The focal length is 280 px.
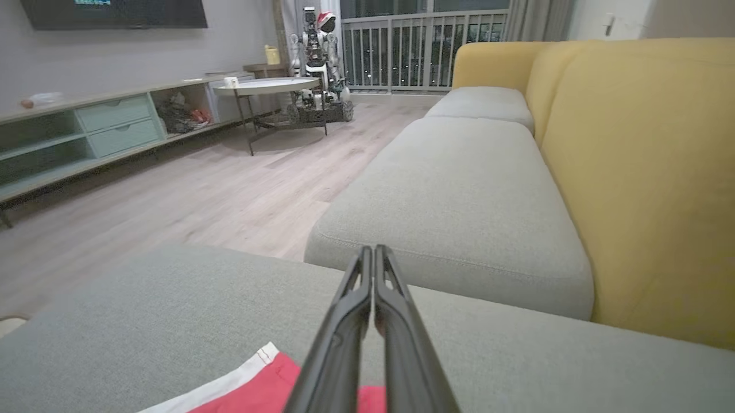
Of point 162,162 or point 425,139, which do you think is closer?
point 425,139

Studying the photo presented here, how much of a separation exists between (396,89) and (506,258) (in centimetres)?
393.3

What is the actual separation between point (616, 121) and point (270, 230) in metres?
1.19

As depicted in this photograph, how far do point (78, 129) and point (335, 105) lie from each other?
206.4 cm

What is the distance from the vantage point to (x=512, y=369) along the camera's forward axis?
0.932ft

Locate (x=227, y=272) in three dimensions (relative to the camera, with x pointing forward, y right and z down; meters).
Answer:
(0.441, -0.220, 0.068)

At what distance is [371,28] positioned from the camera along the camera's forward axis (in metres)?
3.62

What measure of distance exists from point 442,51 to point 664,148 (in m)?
3.68

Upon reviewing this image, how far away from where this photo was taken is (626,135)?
0.55 metres

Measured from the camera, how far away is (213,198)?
1.55 metres

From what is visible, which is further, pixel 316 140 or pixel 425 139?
pixel 316 140

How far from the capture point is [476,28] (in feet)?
10.43

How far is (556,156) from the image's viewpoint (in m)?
1.00

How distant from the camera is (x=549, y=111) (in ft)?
4.42

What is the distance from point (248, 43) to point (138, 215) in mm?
2412

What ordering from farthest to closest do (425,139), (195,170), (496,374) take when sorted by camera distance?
(195,170) → (425,139) → (496,374)

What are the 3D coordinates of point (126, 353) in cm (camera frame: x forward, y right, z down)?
(31.6, -27.9, 14.3)

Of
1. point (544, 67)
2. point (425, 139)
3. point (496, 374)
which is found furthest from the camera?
point (544, 67)

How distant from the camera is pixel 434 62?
11.570 feet

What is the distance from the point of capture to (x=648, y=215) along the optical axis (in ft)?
1.41

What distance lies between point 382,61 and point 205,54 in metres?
2.20

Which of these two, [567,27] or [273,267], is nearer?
[273,267]

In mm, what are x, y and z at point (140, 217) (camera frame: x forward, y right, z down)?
(1396, -1139, -62)
